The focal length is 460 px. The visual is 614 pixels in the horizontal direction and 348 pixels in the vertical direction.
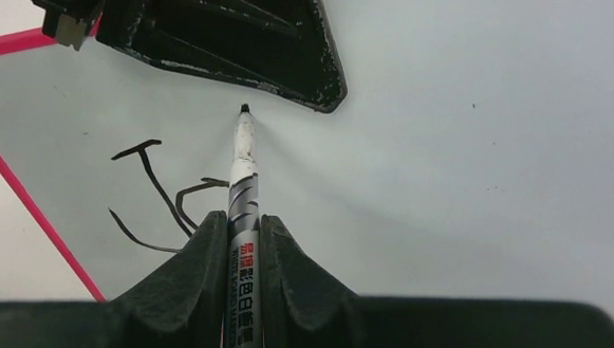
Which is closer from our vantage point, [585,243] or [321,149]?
[321,149]

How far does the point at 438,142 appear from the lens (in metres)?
0.199

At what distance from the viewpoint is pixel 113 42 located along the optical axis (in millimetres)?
128

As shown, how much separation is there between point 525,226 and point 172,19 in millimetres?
193

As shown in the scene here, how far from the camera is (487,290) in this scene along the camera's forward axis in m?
0.265

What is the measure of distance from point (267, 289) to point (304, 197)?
129 millimetres

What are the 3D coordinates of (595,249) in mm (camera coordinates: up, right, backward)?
(-38, 145, -250)

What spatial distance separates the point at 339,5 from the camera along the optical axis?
15.4 centimetres

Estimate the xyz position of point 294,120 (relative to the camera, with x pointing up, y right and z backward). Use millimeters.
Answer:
(22, -6, -188)

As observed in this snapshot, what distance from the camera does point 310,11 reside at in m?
0.143

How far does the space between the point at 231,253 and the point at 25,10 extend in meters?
0.503

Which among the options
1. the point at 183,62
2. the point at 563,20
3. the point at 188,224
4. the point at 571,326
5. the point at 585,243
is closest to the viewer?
the point at 571,326

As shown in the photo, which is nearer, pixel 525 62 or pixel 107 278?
pixel 525 62

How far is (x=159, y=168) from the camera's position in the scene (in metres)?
0.202

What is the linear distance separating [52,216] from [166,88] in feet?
0.337

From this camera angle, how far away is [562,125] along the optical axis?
0.197 m

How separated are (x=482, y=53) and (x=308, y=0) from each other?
0.070 m

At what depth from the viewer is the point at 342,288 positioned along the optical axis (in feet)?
0.291

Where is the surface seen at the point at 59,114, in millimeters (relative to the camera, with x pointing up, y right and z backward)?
(25, -104, -182)

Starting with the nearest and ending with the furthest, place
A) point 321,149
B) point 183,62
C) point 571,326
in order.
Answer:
1. point 571,326
2. point 183,62
3. point 321,149

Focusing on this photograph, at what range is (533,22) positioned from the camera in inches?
6.48

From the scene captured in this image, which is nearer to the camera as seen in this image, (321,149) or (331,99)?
(331,99)

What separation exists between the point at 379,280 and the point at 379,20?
149 millimetres
